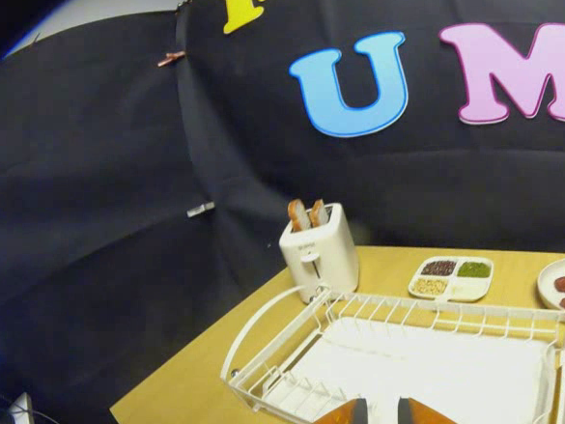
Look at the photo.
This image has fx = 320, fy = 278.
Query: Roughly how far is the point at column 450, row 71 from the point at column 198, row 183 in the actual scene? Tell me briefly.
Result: Roughly 0.811 meters.
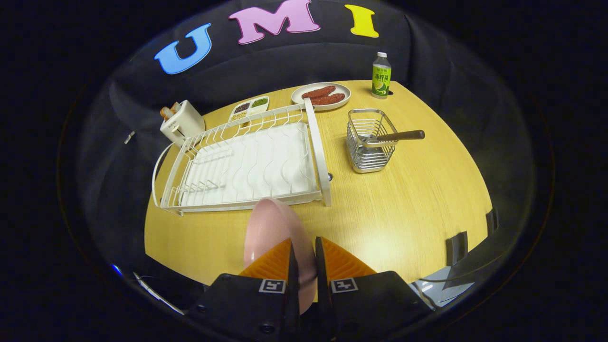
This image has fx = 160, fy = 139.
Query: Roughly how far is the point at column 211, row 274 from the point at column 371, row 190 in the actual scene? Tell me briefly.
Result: Roughly 0.409 meters.
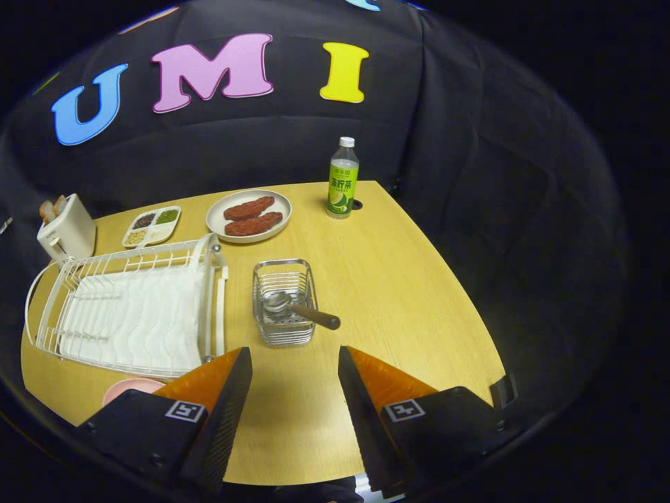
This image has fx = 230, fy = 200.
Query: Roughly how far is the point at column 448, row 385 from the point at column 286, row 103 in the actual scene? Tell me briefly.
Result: Roughly 0.813 meters.
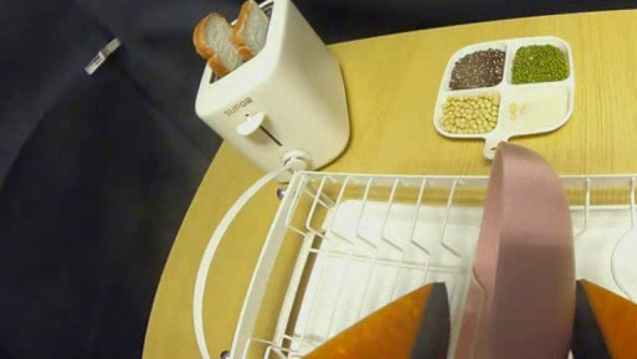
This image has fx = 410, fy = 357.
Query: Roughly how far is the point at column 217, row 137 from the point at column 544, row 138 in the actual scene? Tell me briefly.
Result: Roughly 0.774 meters.
